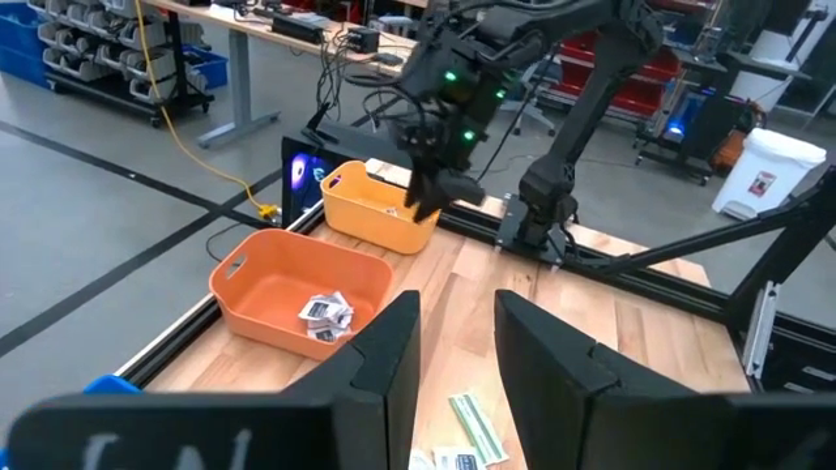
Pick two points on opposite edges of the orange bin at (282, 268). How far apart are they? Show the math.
Physical size ≈ 15.3 cm
Edge pixels: (279, 346), (314, 239)
Apparent size = √((314 − 279)² + (346 − 239)²) = 113 px
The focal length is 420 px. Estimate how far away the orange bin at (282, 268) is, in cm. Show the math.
Depth = focal length × physical size ÷ apparent size = 420 × 15.3 ÷ 113 = 56.9 cm
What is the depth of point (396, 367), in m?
0.066
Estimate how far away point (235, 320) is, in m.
0.500
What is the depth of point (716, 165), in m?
3.584
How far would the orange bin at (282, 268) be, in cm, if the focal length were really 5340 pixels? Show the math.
Depth = focal length × physical size ÷ apparent size = 5340 × 15.3 ÷ 113 = 723.0 cm
